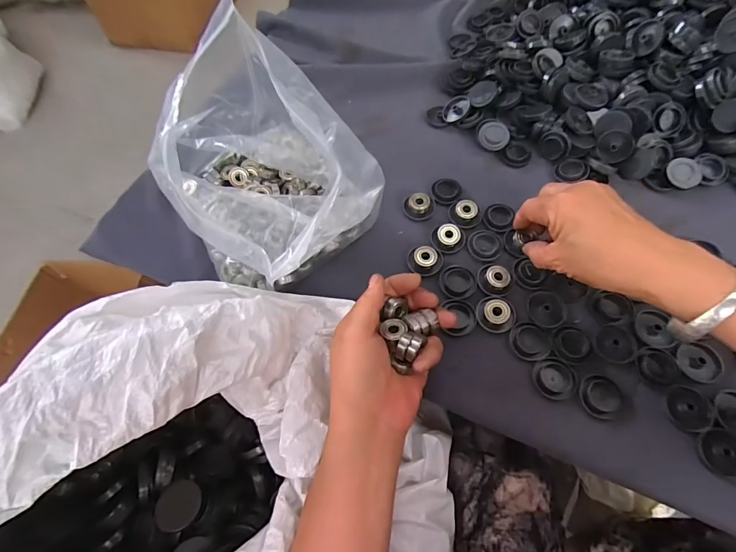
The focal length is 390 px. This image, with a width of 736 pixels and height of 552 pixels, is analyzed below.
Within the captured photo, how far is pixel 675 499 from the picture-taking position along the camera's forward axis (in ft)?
0.92

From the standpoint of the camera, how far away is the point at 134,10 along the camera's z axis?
150.9cm

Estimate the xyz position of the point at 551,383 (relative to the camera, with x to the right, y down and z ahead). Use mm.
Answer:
(149, 87, 317)

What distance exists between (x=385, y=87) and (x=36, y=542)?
53.5 cm

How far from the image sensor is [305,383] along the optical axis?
0.996ft

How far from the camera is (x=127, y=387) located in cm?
23.0

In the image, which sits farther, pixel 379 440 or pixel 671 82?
pixel 671 82

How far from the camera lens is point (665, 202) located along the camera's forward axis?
15.20 inches

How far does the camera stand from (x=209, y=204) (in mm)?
353

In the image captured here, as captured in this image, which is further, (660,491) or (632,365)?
(632,365)

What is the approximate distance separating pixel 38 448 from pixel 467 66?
52.7 centimetres

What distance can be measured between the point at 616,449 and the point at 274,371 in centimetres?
26.6

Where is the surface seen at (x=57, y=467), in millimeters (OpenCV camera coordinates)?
(-159, 98, 208)

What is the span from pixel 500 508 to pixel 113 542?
0.30 meters

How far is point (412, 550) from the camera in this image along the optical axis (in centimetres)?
30.7

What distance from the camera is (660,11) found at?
430mm

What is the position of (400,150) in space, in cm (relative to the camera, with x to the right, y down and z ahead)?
(3.7, -14.4, 44.7)

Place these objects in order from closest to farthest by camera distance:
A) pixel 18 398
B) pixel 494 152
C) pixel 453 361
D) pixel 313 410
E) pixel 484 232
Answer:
pixel 18 398
pixel 313 410
pixel 453 361
pixel 484 232
pixel 494 152

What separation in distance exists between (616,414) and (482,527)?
5.72 inches

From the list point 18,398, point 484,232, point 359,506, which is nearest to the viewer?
point 18,398

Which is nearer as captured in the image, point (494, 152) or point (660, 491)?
point (660, 491)

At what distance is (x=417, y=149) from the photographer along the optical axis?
0.45m

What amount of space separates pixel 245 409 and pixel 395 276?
15.8 cm
